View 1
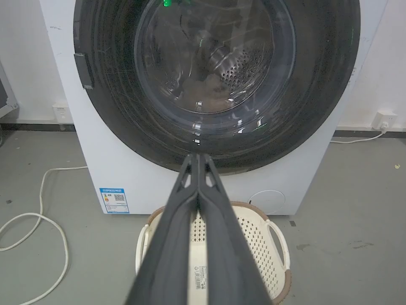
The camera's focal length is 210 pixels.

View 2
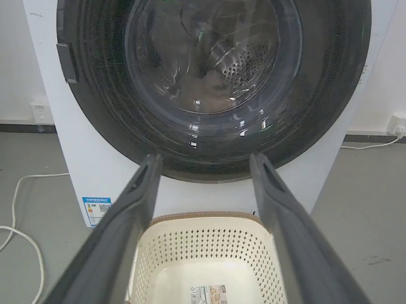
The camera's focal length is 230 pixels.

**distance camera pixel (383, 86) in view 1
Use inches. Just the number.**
39

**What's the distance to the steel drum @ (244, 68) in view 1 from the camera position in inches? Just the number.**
17

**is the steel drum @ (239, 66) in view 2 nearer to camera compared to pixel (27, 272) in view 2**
yes

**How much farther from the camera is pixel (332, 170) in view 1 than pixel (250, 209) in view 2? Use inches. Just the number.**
12

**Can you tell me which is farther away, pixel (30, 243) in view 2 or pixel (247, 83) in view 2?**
pixel (30, 243) in view 2

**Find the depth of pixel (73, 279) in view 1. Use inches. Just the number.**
20

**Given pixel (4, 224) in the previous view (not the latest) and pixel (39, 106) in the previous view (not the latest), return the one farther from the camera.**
pixel (39, 106) in the previous view (not the latest)

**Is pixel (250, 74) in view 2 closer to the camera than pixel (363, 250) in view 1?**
yes

